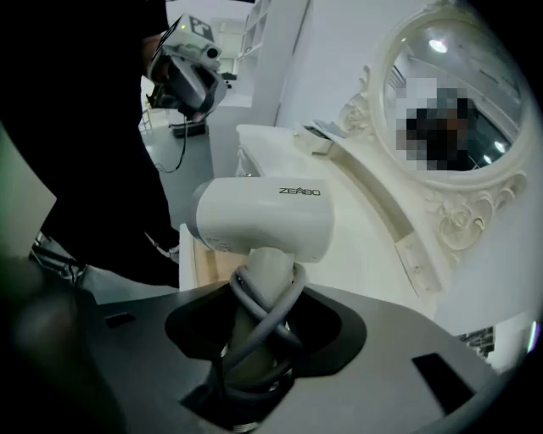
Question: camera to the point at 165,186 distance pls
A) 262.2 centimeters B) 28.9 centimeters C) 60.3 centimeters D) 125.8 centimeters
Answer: D

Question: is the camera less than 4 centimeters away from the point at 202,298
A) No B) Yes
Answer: A

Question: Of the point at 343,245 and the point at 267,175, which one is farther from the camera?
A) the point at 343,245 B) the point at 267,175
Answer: B

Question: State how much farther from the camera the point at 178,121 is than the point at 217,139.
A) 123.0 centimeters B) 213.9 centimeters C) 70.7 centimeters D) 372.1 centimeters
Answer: C

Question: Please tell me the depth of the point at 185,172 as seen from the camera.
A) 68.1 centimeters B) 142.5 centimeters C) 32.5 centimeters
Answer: B

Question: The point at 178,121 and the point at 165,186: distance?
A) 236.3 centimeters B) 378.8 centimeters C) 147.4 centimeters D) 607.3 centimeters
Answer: C

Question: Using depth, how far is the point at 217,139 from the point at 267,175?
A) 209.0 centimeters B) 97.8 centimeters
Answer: B

